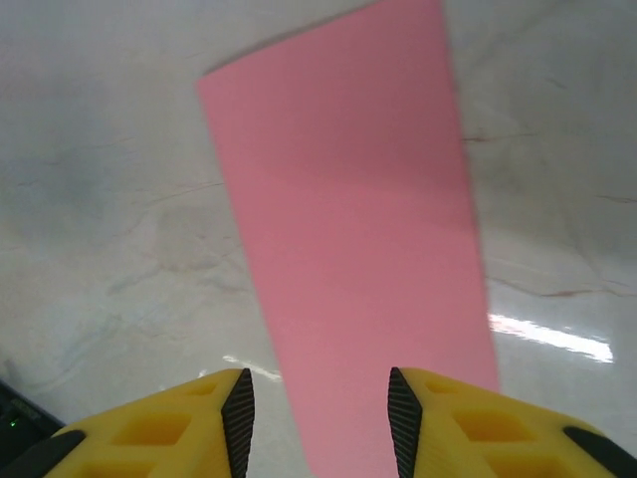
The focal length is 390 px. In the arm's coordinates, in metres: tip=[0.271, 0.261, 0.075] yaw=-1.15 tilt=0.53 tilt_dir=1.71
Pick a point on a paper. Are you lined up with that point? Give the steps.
Paper: at (348, 249)
Where the gripper would land: (402, 287)
Gap right in the image ≈ -0.022 m
Gap up in the image ≈ 0.012 m
Image right, in the arm's axes = (cos(yaw), sin(yaw)) = (cos(-1.15), sin(-1.15)) = (0.408, -0.913)
Image up, in the arm's axes = (-sin(yaw), cos(yaw)) = (0.913, 0.408)
Move = gap right · image right + gap up · image up = -0.022 · (0.408, -0.913) + 0.012 · (0.913, 0.408) = (0.002, 0.025) m
Goal = tip + move = (0.271, 0.261) + (0.002, 0.025) = (0.273, 0.286) m
Distance to move = √(0.002² + 0.025²) = 0.025 m
Lined up (within 0.02 m)? 0.025 ≥ 0.02, so no
